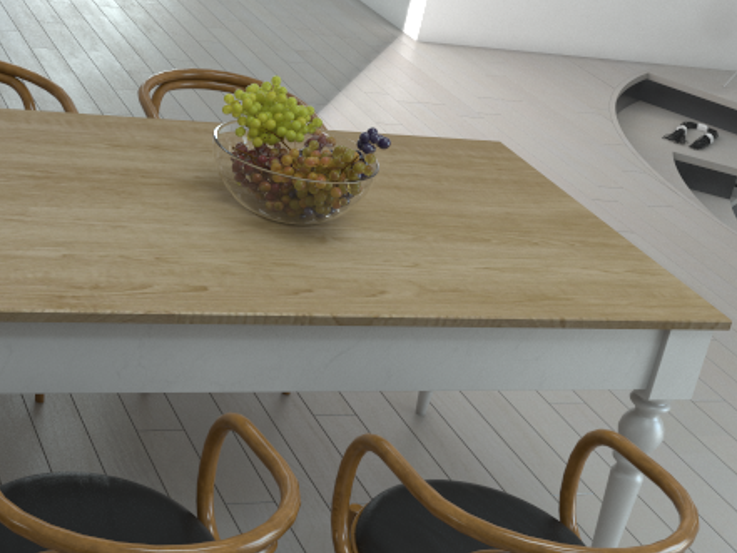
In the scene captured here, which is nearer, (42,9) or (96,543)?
(96,543)

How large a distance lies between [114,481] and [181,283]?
38 centimetres

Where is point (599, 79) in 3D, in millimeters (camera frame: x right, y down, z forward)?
(1268, -1091, 8246)

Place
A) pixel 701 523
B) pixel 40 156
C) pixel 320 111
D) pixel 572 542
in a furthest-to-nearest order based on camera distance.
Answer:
pixel 320 111, pixel 701 523, pixel 40 156, pixel 572 542

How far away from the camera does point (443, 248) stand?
3.24 m

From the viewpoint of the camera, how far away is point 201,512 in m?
2.71

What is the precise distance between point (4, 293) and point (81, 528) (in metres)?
0.42

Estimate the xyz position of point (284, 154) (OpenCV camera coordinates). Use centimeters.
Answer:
(-18, -26, 319)

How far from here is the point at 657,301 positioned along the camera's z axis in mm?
3234

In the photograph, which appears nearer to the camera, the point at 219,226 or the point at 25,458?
the point at 219,226

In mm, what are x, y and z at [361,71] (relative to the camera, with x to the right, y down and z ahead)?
(-32, -1024, 7359)

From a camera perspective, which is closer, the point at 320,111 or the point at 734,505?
the point at 734,505

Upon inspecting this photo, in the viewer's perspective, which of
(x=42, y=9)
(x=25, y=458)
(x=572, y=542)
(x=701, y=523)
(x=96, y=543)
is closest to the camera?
(x=96, y=543)

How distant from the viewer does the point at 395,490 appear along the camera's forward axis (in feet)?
9.51

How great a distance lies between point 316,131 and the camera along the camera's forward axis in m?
3.25

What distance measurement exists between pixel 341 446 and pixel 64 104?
1.16m

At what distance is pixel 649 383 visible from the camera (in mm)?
3265

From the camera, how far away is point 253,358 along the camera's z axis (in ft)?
9.25

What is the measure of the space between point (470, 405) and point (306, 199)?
1.53 metres

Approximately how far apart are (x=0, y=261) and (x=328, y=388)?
69cm

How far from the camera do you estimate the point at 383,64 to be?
24.8 ft

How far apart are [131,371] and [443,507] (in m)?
0.64

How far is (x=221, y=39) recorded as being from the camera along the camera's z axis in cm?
733
